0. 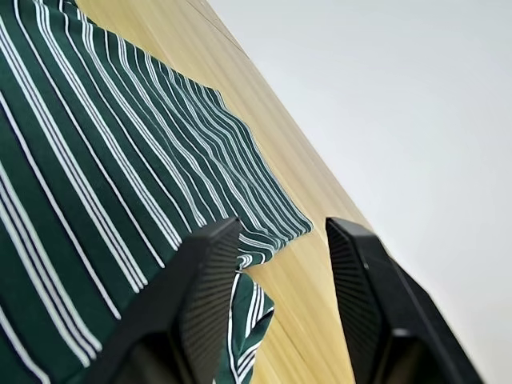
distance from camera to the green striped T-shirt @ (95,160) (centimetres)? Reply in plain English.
The green striped T-shirt @ (95,160) sits 16.3 centimeters from the camera.
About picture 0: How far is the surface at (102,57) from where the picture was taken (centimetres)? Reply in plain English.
The distance between the lens and the surface at (102,57) is 23.7 centimeters.
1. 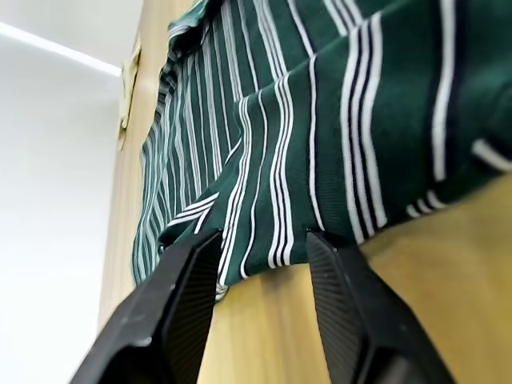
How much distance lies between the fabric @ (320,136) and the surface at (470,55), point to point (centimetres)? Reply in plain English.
The distance of the fabric @ (320,136) from the surface at (470,55) is about 4.8 centimeters.
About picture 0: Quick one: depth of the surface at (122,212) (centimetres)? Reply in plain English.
The distance from the camera to the surface at (122,212) comes out to 15.5 centimeters.
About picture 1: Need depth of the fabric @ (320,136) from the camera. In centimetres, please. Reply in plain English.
From the lens, the fabric @ (320,136) is about 9.7 centimeters away.
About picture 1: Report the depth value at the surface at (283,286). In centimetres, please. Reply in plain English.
The estimated depth of the surface at (283,286) from the camera is 12.0 centimeters.
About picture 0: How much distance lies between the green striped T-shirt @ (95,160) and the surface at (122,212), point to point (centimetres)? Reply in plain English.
The surface at (122,212) lies at a distance from the green striped T-shirt @ (95,160) of about 4.2 centimeters.
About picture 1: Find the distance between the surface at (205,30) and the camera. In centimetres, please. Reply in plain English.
The distance from the camera to the surface at (205,30) comes out to 23.2 centimeters.
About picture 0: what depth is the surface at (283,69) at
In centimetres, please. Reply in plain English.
The distance from the camera to the surface at (283,69) is 68.8 centimeters.
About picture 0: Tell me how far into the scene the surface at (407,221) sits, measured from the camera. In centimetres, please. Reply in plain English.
The distance from the camera to the surface at (407,221) comes out to 64.8 centimeters.
